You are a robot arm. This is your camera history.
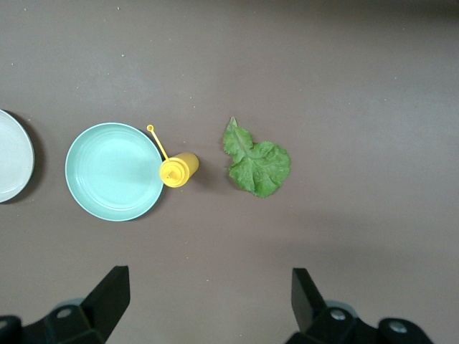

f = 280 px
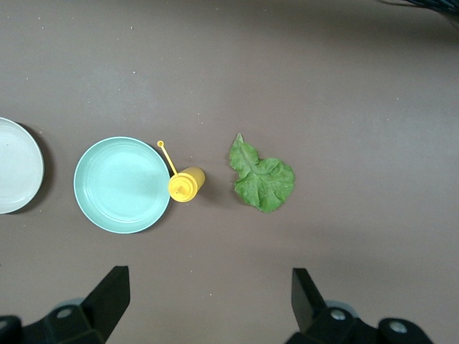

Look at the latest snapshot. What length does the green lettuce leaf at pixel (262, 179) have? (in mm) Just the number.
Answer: 144
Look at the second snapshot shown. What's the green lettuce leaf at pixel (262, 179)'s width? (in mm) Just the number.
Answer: 99
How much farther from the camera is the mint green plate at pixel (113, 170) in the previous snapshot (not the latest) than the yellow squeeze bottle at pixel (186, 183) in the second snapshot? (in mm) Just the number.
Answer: 135
